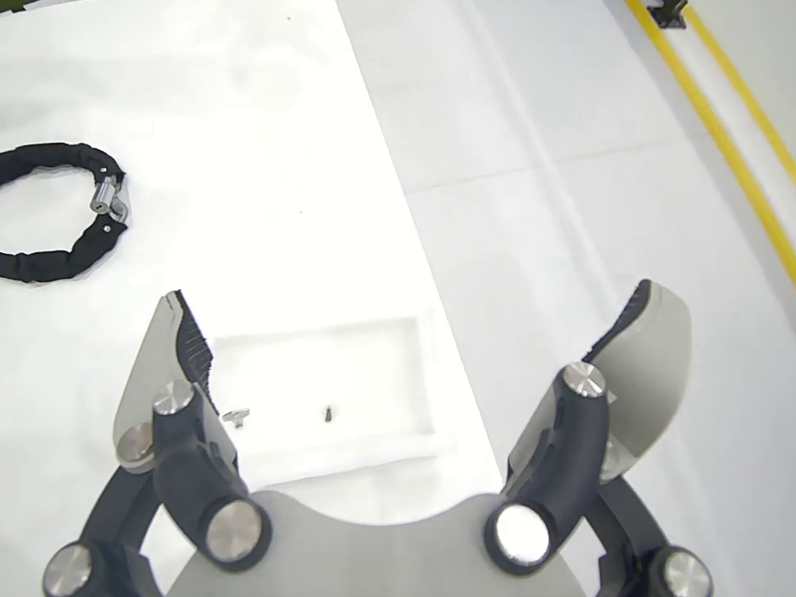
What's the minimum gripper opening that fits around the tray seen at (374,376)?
19.0 centimeters

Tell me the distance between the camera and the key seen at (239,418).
39.1 centimeters

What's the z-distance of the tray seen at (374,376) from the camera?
42.0 centimeters

